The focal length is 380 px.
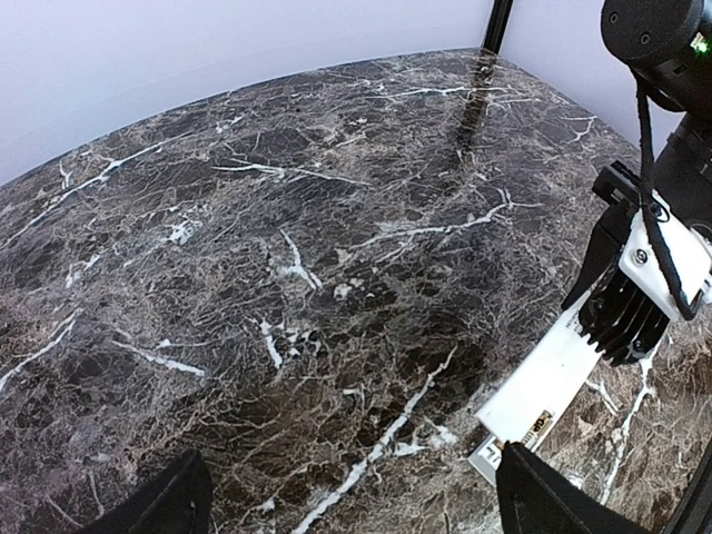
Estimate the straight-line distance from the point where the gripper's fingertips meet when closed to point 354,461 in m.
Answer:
0.15

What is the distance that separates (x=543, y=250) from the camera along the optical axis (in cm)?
34.4

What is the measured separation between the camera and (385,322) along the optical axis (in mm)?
287

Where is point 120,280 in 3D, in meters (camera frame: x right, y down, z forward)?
(-0.196, 0.011, 0.292)

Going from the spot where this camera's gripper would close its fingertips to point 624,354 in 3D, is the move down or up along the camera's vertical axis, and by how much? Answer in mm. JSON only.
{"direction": "up", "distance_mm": 20}

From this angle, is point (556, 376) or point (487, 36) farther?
point (487, 36)

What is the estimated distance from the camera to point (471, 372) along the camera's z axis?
0.871 ft

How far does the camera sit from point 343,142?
0.42 metres

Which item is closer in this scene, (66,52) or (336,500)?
(336,500)

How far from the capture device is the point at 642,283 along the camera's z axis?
0.12 meters

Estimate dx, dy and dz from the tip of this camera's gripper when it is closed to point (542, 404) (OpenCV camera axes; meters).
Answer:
(0.108, 0.022, 0.094)

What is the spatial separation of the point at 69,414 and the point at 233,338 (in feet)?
0.47

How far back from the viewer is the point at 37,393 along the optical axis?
22.2cm

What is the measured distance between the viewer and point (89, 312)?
0.27 metres

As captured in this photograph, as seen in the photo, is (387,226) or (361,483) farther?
(387,226)

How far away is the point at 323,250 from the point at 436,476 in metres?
0.20

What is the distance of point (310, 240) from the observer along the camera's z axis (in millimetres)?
331

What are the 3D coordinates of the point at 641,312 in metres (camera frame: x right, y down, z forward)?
(0.114, 0.017, 0.117)

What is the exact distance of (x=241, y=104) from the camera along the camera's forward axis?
0.47 meters

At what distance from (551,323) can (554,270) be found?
62 millimetres

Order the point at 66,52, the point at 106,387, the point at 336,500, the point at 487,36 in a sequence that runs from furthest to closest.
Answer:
the point at 487,36, the point at 66,52, the point at 106,387, the point at 336,500

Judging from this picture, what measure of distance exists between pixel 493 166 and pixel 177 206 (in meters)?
0.35

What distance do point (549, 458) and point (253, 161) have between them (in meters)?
0.39

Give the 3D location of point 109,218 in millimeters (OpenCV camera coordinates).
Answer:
(-240, -50, 334)

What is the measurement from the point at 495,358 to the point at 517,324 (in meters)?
0.04

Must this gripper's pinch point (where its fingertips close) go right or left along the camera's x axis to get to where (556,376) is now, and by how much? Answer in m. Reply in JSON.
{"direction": "right", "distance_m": 0.123}

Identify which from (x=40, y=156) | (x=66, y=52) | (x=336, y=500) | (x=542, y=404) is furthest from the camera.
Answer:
(x=40, y=156)
